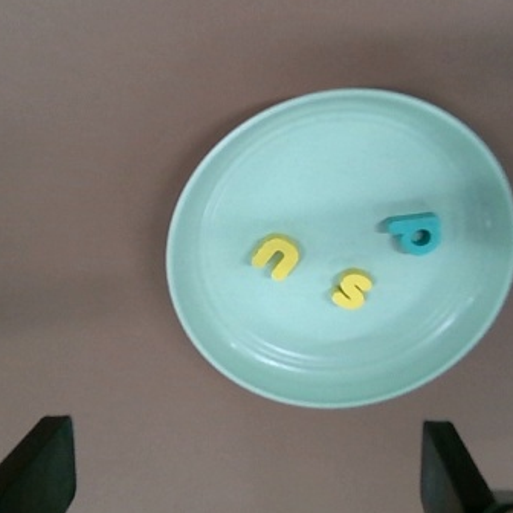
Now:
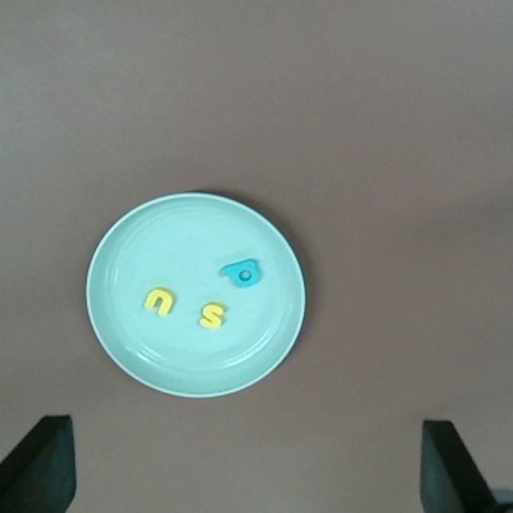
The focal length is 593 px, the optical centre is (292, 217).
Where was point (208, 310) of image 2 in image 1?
[349, 281]
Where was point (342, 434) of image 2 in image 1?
hidden
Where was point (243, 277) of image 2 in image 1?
[416, 239]
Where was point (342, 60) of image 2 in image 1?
out of view
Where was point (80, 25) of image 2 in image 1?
out of view
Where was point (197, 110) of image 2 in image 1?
out of view
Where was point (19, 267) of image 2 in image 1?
[50, 165]
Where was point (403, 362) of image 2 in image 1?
out of view
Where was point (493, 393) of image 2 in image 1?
out of view
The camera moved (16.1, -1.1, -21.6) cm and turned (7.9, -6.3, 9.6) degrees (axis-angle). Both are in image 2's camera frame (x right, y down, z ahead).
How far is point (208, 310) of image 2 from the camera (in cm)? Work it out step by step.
Match in image 1: (349, 281)
Lens distortion: small
With the camera's turn undone = (349, 281) rotated by (-7.9, 6.3, -9.6) degrees = (435, 351)
Shift in x = 435 - 208 = 227 px
Pixels from centre = 435 - 292 = 143 px
Depth = (focal length * move right - pixels from centre * move ahead) / shift = (593 * 16.1 - 143 * (-21.6)) / 227 = (9547.3 - (-3088.8)) / 227 = 12636.1 / 227 = 55.7 cm
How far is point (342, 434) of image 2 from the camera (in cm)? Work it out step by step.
Match in image 1: hidden, so can't triangulate
Depth ~ 60.5 cm
